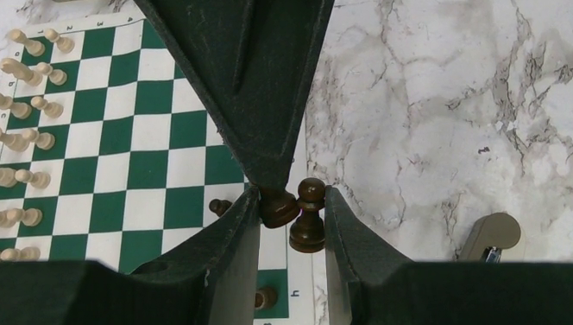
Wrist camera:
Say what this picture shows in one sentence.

A gripper is close to dark chess pieces at the edge of a green and white chessboard on a marble-patterned surface.

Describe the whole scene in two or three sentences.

A green and white chessboard lies on a white and grey marble-patterned surface, with pale pieces lined up along its left side and a few dark brown pieces near its right edge. A dark, tapered object reaches down from the top of the view towards the dark pieces, and black gripper fingers come in from the bottom. A small grey-brown object sits on the surface at the lower right.

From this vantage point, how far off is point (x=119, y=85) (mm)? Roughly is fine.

391 mm

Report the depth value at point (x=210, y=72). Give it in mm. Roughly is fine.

122 mm

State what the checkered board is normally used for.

Playing chess

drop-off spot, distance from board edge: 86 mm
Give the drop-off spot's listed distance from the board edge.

The drop-off spot is listed as 86 mm from the board edge.

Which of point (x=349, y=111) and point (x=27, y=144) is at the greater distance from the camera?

Point (x=27, y=144)

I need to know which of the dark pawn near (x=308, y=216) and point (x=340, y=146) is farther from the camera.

Point (x=340, y=146)

